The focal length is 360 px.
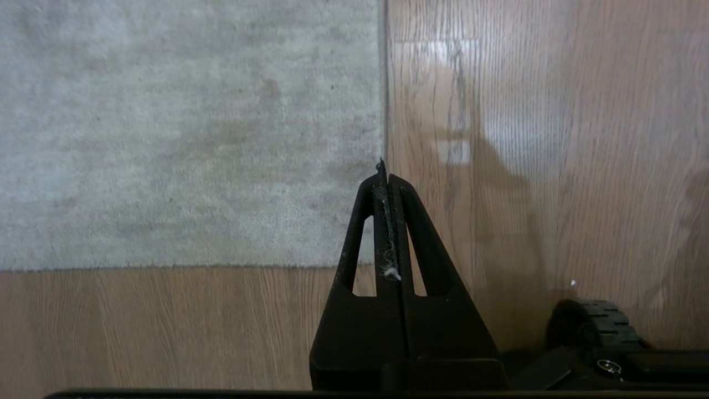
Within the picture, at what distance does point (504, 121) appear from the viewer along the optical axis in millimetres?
543

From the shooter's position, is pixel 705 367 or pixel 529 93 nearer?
pixel 705 367

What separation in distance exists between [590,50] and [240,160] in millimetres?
551

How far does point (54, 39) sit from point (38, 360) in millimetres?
554

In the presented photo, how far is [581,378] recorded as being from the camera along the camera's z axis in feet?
1.208

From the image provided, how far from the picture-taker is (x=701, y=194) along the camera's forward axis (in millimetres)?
553

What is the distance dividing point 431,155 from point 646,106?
33.2 centimetres

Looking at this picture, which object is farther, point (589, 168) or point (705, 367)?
point (589, 168)

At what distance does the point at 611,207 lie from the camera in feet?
1.836

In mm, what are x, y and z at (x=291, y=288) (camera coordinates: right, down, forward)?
(-106, 138, 597)

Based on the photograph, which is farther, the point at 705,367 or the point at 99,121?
the point at 99,121

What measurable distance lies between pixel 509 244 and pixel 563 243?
8.5cm

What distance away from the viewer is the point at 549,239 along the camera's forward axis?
0.571m

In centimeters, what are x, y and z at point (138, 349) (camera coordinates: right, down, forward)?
(-38.5, 25.5, 63.1)

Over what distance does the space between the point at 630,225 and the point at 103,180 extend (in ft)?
2.782

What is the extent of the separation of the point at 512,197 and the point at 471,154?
3.73 inches

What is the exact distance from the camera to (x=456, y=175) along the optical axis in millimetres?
559

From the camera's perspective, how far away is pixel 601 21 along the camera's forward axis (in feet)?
1.695

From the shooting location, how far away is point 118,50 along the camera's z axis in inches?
20.92

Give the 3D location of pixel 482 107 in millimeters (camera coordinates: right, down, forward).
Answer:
(194, -149, 541)

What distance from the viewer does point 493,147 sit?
550 millimetres
